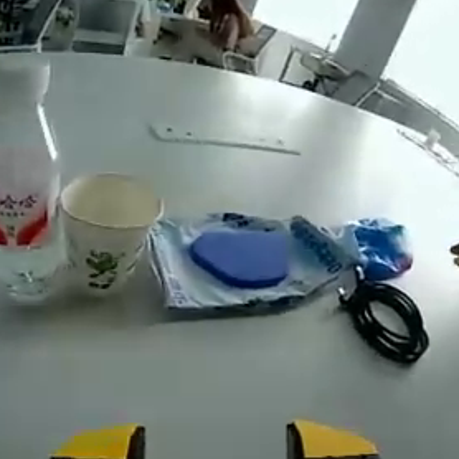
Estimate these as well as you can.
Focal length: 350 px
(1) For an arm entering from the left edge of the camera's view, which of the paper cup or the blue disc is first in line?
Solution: the paper cup
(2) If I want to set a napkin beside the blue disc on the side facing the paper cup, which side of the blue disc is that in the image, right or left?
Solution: left
